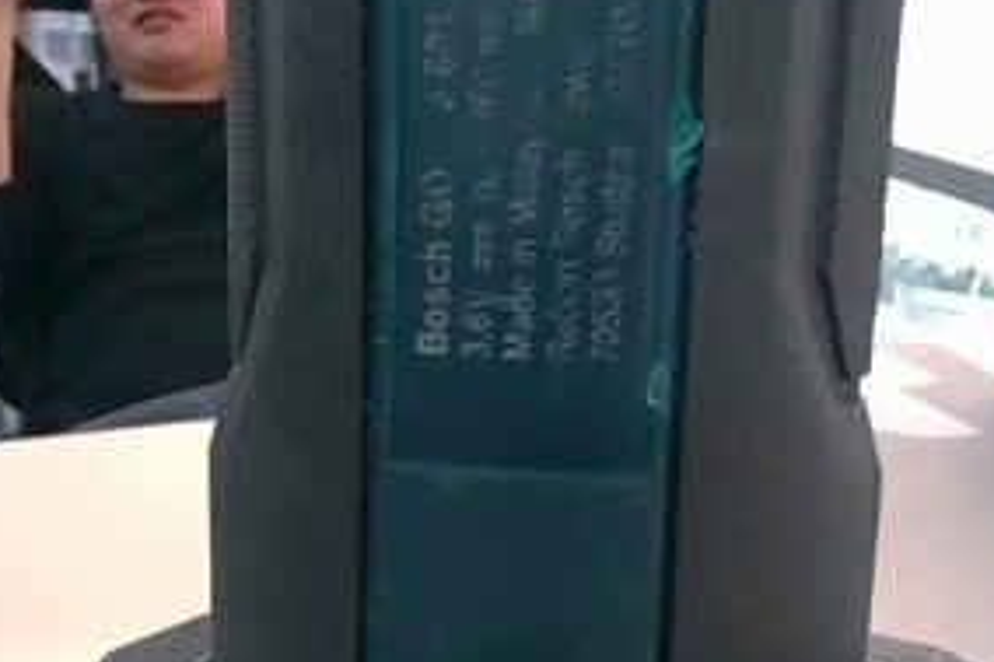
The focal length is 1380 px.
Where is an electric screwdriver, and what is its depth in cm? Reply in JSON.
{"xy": [558, 141], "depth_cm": 6.2}
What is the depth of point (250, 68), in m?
0.068
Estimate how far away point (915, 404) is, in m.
0.700
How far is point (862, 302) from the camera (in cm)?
6.6
